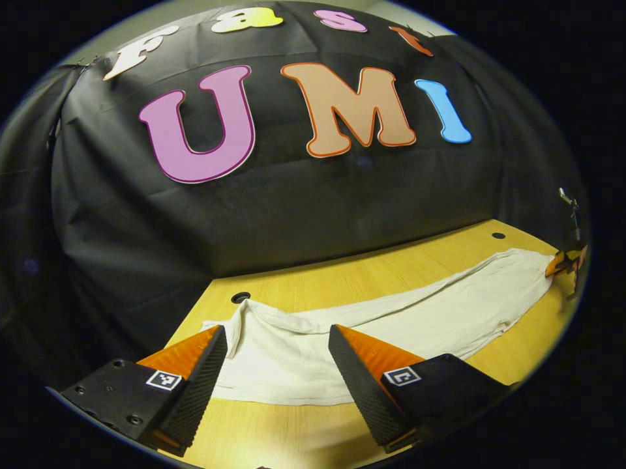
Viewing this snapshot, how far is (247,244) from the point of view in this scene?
1.760 feet

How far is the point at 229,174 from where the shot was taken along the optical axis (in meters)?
0.434

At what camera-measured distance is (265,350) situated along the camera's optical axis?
0.289 metres

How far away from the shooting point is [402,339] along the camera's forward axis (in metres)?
0.272

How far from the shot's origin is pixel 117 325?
39.3 centimetres

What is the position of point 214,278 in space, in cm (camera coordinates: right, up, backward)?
(-30.7, -16.0, -59.3)

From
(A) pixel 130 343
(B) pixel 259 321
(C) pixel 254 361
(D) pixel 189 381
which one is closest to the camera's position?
(D) pixel 189 381

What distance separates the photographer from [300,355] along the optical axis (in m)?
0.278

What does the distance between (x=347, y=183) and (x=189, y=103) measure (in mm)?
454

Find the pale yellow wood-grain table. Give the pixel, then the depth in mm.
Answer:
(317,286), 501 mm

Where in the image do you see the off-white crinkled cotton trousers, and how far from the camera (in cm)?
[382, 319], 32.6 cm

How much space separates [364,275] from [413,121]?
0.525m

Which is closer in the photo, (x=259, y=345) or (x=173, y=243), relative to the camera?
(x=259, y=345)

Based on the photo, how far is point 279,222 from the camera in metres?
0.519

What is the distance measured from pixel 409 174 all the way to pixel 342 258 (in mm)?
348

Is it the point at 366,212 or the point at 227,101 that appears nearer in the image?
the point at 227,101

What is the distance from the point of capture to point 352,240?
22.92 inches

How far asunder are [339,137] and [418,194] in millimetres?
299

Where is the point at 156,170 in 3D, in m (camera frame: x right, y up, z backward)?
(-0.374, 0.185, -0.381)
